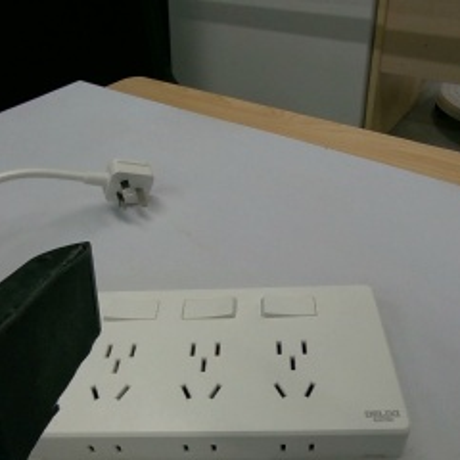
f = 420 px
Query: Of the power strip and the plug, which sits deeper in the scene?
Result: The farther one is the plug.
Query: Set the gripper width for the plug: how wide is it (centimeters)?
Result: The plug: about 3.3cm.
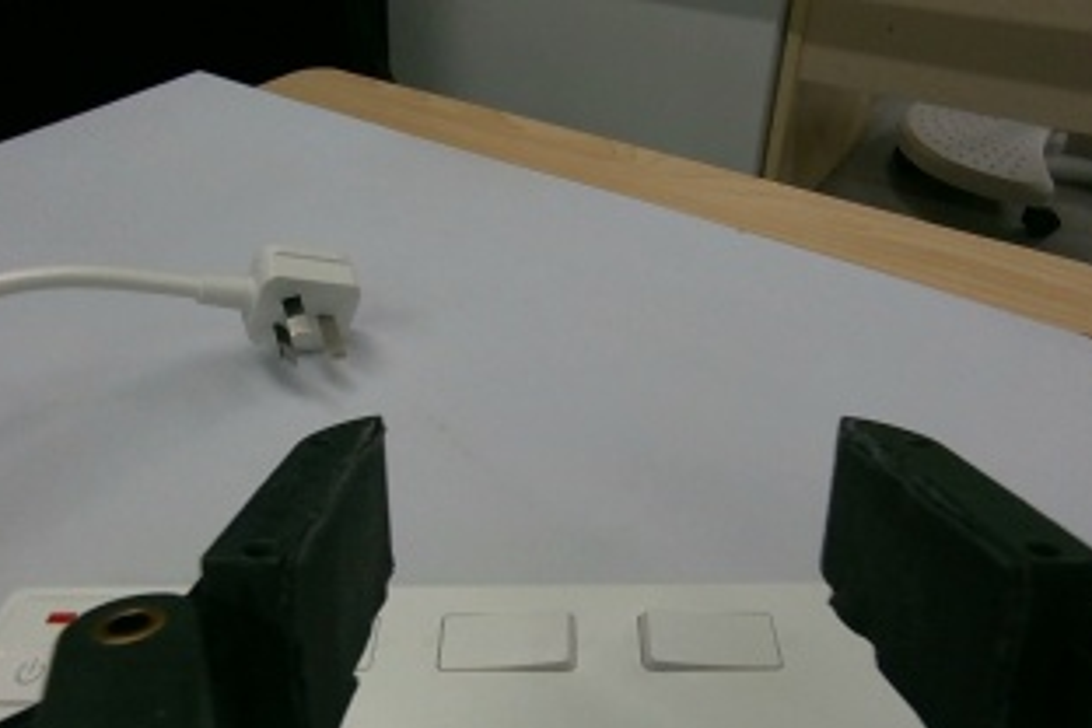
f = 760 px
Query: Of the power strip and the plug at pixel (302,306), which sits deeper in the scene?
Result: The farther one is the plug.
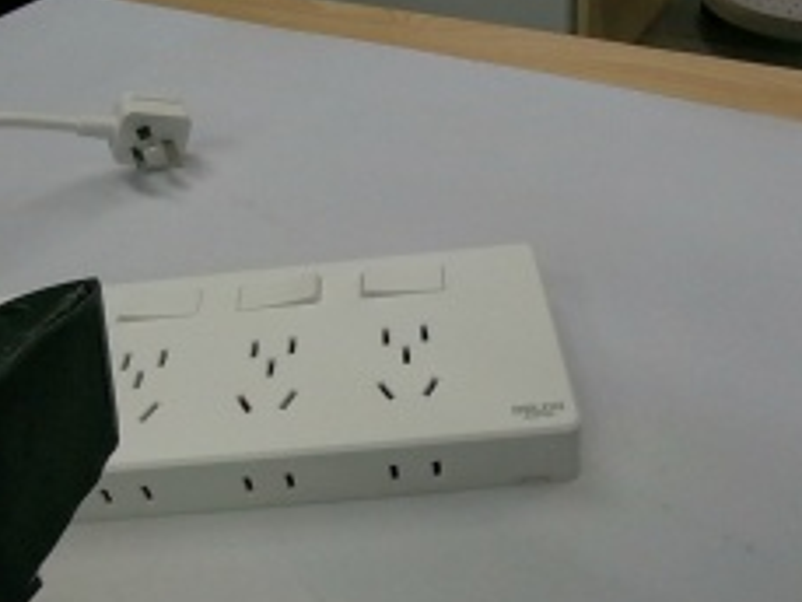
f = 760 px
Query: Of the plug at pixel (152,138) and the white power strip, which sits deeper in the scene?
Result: The farther one is the plug.
